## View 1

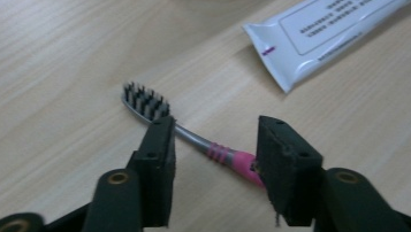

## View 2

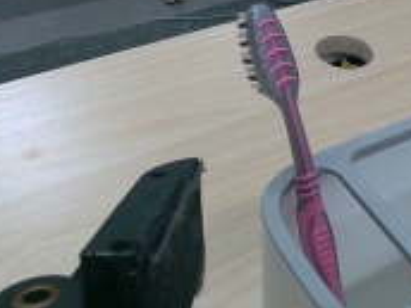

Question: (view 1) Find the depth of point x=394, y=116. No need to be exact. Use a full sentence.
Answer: Seen from the camera, point x=394, y=116 lies at a depth of 146 mm.

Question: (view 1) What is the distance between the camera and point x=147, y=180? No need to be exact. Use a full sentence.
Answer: The distance from the camera to point x=147, y=180 comes out to 72 mm.

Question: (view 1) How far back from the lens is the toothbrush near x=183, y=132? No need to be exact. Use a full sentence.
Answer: The distance from the camera to the toothbrush near x=183, y=132 is 136 mm.

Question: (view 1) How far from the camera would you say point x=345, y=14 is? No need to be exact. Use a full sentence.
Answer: The range from the camera to point x=345, y=14 is 147 mm.

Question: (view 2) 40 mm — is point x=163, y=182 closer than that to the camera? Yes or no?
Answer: no

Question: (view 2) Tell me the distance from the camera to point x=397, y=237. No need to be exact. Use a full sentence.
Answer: Point x=397, y=237 lies at roughly 157 mm from the camera.

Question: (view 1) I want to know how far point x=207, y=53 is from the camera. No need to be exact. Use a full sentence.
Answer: The camera depth at point x=207, y=53 is 158 mm.

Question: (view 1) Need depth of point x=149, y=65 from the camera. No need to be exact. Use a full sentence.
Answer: The distance from the camera to point x=149, y=65 is 153 mm.

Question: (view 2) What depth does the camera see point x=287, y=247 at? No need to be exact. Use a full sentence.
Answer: From where the picture was taken, point x=287, y=247 is about 156 mm away.

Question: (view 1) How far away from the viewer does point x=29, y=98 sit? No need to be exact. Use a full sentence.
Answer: Point x=29, y=98 sits 142 mm from the camera.

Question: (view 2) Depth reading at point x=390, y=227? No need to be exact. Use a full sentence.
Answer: From the lens, point x=390, y=227 is about 160 mm away.

